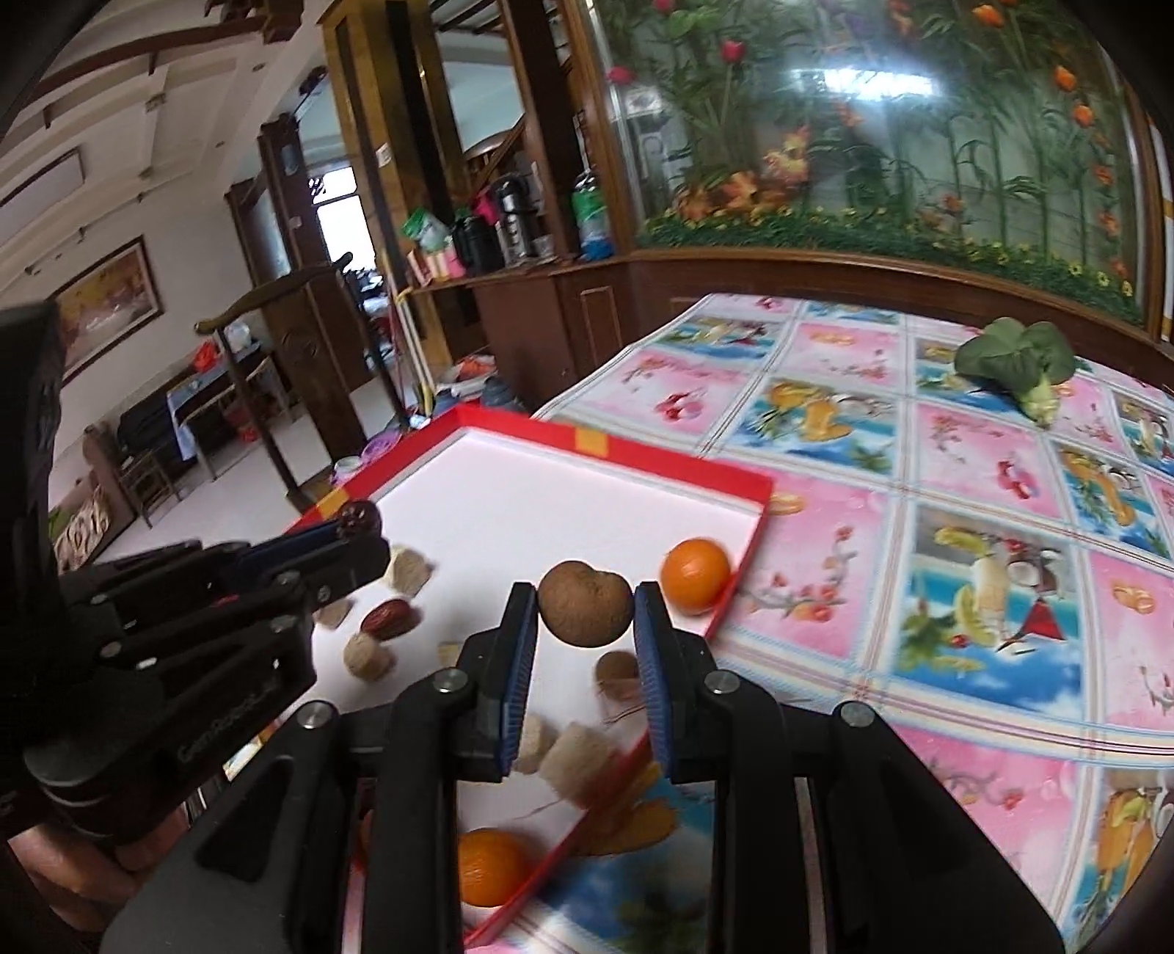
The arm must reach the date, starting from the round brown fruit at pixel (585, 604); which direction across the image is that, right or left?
left
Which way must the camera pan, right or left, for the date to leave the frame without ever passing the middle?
right
